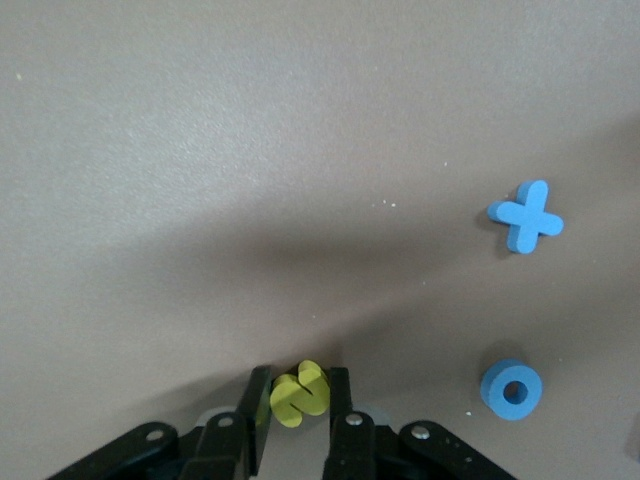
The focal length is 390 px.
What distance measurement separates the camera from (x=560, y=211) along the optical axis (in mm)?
164

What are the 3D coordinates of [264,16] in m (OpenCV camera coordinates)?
(-0.021, -0.083, 0.141)

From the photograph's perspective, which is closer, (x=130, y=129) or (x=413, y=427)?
(x=413, y=427)

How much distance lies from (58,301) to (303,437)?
10.9 cm

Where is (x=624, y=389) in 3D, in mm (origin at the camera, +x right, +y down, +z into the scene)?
(140, 67, 178)

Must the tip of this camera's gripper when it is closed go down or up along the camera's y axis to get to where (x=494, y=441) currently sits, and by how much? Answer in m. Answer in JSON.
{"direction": "down", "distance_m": 0.026}

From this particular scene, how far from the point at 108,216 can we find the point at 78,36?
6.3 centimetres

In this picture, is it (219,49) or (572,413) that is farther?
(572,413)

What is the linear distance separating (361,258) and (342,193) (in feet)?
0.088

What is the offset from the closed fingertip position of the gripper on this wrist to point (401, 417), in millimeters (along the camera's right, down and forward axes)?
(44, 12, 1)

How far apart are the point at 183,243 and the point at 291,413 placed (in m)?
0.078

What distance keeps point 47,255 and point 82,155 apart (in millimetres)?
39

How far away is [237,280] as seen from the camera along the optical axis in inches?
5.90

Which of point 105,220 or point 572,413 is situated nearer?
point 105,220

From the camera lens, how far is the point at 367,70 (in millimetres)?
148

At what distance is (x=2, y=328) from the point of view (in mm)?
141

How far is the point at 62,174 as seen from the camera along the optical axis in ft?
0.452

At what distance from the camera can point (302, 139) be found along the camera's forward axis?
147mm

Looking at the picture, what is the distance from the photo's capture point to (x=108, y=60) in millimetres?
136

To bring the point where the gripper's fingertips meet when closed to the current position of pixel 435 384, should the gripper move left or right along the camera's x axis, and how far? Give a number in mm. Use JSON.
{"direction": "right", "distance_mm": 59}

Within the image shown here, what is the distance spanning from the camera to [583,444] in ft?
0.585

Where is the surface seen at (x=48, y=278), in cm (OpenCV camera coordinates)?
(-10.1, 1.3, 14.1)

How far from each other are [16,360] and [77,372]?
21mm

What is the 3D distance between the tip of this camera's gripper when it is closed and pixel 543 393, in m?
0.110

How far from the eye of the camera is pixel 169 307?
147mm

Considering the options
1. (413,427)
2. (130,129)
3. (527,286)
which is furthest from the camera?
(527,286)

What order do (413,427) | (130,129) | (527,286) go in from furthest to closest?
(527,286) > (130,129) > (413,427)
